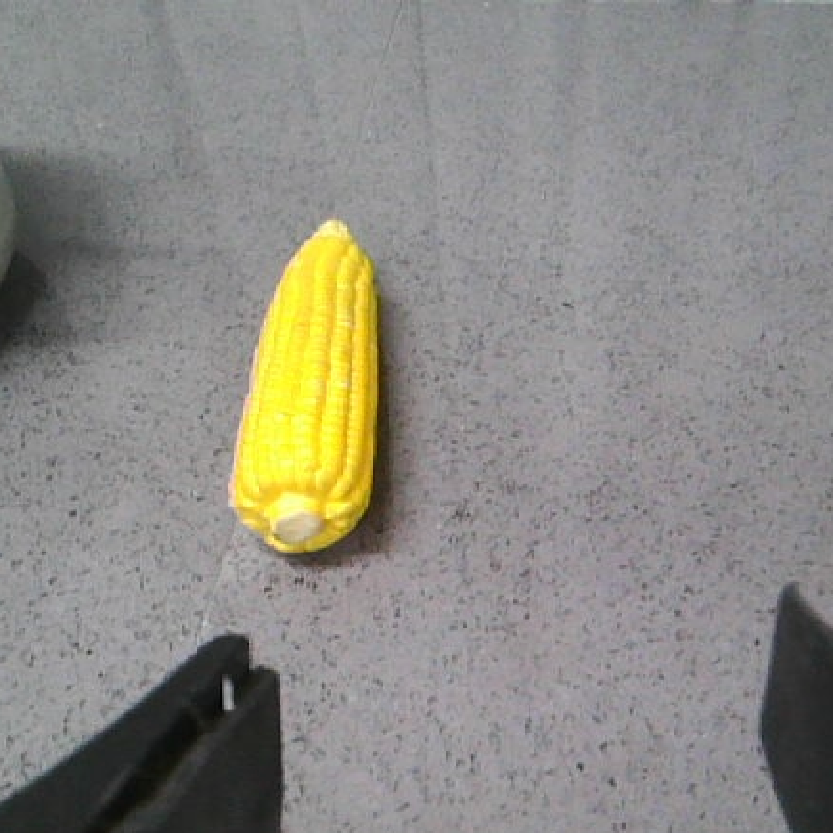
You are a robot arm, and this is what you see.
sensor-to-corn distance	12.4 in
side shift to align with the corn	left 2.7 in
